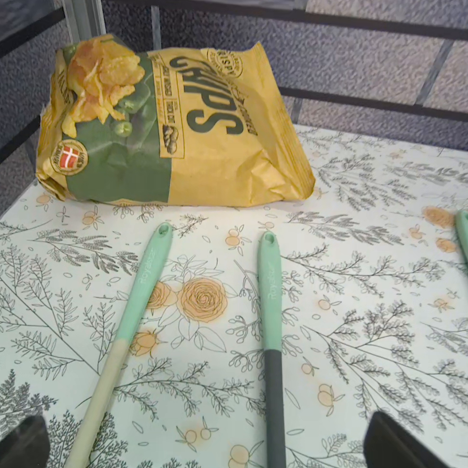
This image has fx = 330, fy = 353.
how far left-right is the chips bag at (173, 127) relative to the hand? left: 2.4 cm
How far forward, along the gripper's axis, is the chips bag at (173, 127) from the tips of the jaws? 23.0 cm
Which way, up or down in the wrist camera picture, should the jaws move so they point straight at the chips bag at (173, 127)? up
